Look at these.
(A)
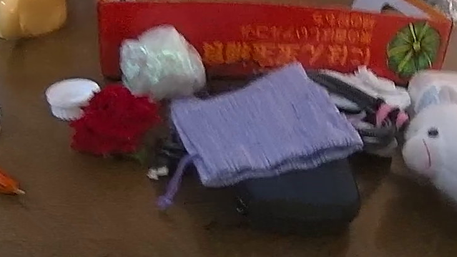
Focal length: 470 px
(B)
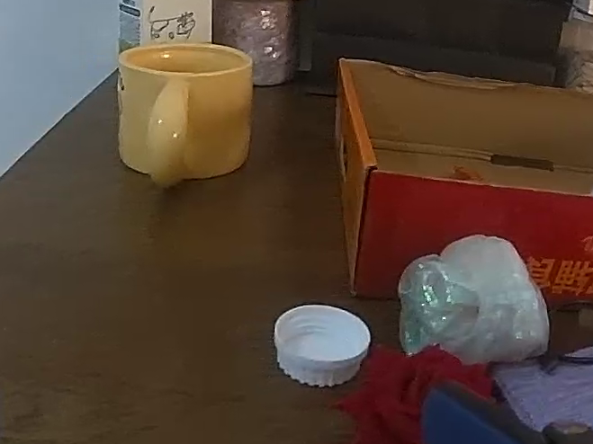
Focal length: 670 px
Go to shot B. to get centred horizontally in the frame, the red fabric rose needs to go left.
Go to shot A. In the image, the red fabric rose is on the left.
